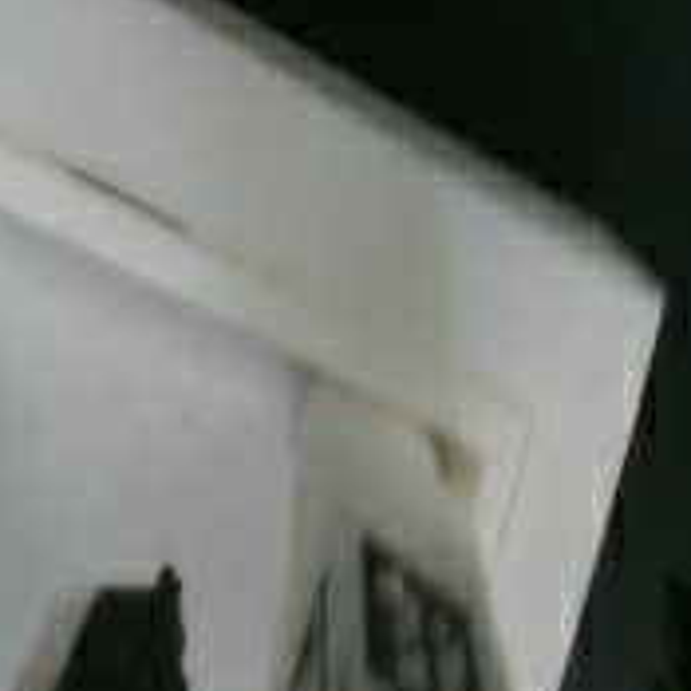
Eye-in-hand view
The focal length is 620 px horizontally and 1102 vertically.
1. Camera distance of the spot at pixel <649, 250>? Round it.
about 0.15 meters
2. Measure the straight-line distance from the spot at pixel <242, 633> to the spot at pixel <649, 250>. Round it.
about 0.12 meters
3. I'd like the distance from the camera to the spot at pixel <242, 633>. Round it.
about 0.17 meters
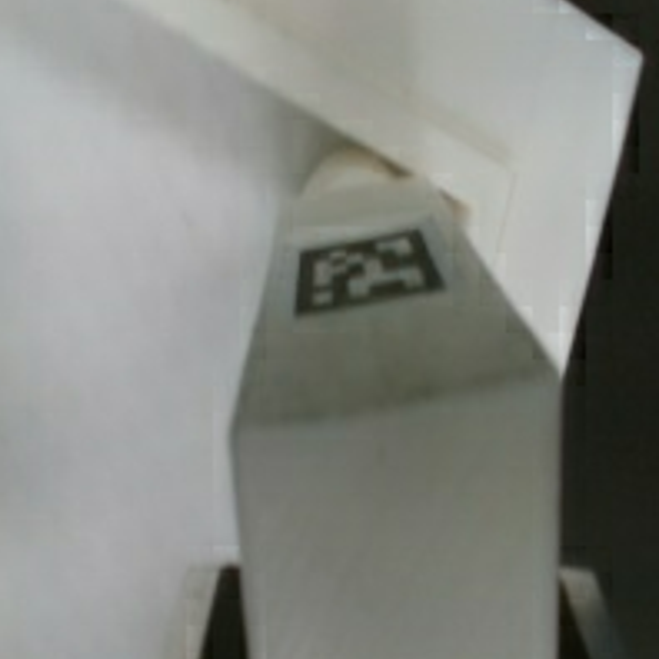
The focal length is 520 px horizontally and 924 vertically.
4. Camera distance of the spot at pixel <54, 567>? Round it.
about 0.15 meters
5. Measure the straight-line distance from the spot at pixel <607, 421> to the spot at pixel <151, 637>. Round it.
about 0.14 meters
6. I'd like the distance from the camera to the spot at pixel <124, 21>. Round it.
about 0.13 meters
